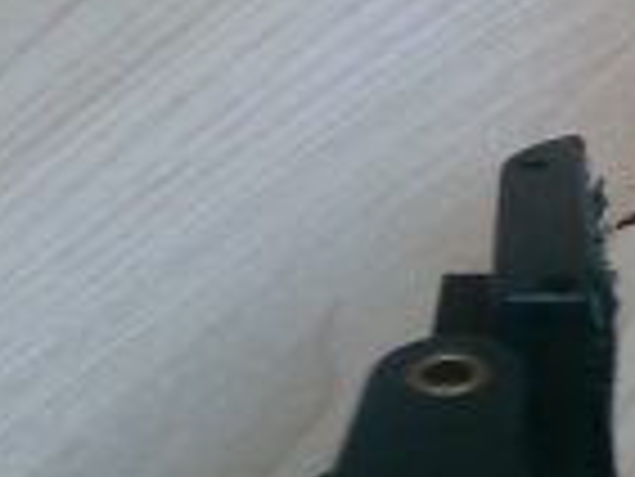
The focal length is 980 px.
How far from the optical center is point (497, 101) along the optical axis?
198 millimetres

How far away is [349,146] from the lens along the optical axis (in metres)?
0.198

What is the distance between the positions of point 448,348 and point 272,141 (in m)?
0.125

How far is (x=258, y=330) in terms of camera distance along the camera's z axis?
18.7 cm

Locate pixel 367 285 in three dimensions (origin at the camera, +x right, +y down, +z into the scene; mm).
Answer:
(10, 9, 188)

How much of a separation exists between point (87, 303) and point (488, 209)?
7.5cm

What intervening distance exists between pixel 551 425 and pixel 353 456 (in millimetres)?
21

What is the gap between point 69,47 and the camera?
20.9 cm

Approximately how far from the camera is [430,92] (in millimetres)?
200

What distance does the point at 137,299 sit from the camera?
191 millimetres

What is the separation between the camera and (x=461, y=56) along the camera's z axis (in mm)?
202

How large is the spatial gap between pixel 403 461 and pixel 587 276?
0.083 ft

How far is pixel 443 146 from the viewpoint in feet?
0.643

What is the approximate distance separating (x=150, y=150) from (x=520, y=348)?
130mm

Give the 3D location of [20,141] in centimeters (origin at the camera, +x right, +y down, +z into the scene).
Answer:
(-5.3, -1.8, 20.3)

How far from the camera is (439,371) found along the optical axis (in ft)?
0.254

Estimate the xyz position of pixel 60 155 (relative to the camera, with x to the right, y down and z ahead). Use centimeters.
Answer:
(-4.6, -1.6, 20.1)
